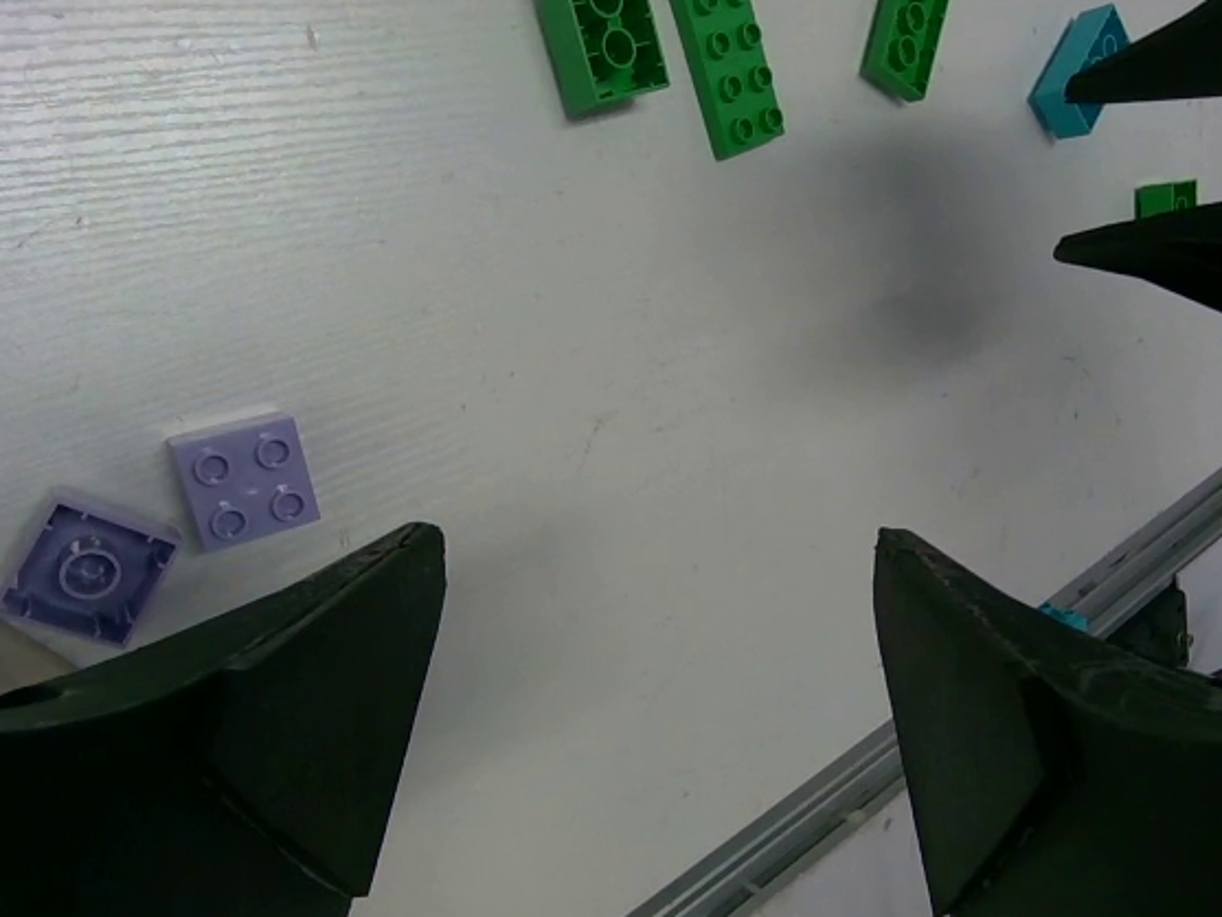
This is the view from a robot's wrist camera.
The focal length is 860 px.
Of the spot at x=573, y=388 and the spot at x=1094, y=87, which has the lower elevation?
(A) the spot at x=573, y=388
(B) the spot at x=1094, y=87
A
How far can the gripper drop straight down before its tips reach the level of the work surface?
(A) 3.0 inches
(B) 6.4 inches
B
